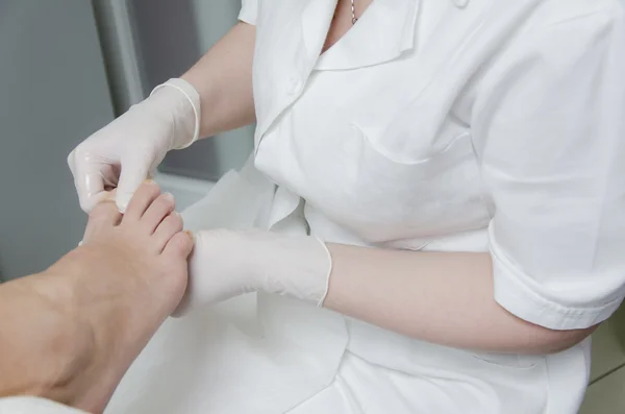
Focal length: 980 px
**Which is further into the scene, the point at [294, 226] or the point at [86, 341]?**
point at [294, 226]

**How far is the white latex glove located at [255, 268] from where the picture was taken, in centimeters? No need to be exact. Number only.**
90

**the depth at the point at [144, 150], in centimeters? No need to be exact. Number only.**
98

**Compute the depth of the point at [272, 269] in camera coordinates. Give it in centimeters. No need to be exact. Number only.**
90

